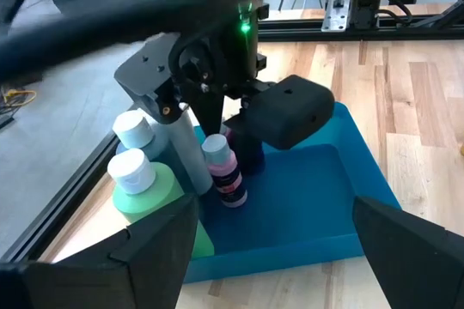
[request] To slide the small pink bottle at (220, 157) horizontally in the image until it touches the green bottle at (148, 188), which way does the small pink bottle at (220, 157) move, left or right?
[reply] Left
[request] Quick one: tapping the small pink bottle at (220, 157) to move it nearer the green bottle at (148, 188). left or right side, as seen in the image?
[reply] Right
